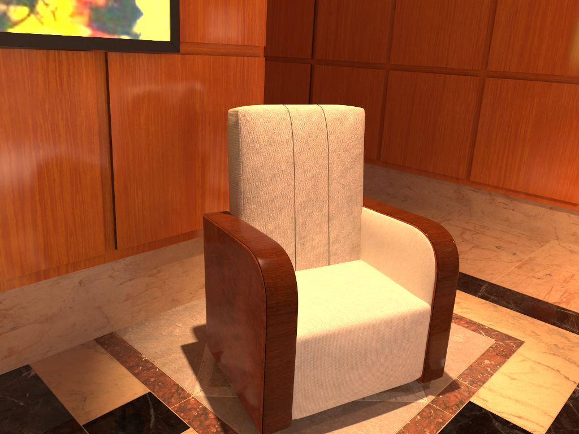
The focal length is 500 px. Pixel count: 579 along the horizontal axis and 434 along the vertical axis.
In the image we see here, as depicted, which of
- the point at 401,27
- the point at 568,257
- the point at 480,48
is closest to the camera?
the point at 568,257

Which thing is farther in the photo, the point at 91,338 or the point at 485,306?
the point at 485,306

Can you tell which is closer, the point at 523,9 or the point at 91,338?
the point at 91,338

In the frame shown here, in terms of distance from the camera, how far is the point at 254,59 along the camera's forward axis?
225 cm

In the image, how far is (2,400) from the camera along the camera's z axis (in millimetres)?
1661

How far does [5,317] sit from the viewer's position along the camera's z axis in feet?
5.75

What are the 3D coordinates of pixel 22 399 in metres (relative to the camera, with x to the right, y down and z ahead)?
(-0.89, 0.67, 1.67)

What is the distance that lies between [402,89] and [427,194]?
0.87 meters

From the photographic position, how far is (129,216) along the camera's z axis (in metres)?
1.97

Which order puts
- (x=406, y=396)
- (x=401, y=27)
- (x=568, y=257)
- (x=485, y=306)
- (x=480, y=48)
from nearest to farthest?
(x=406, y=396) → (x=485, y=306) → (x=568, y=257) → (x=480, y=48) → (x=401, y=27)

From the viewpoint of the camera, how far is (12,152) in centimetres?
161

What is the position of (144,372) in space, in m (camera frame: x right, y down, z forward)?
(-0.53, 0.64, 1.84)

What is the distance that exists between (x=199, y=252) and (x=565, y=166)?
2458mm

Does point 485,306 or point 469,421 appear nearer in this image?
point 469,421

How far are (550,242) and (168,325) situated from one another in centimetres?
262

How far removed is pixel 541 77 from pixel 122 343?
300 cm

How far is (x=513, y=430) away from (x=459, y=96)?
2.59 m

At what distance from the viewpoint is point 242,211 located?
178cm

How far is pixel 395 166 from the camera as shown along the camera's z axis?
4196 millimetres

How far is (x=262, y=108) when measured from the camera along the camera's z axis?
1.77 metres

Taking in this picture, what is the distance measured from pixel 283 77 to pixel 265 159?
10.8 ft

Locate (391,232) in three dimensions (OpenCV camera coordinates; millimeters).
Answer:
(375, 131, 1841)

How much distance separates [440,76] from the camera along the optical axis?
377 centimetres
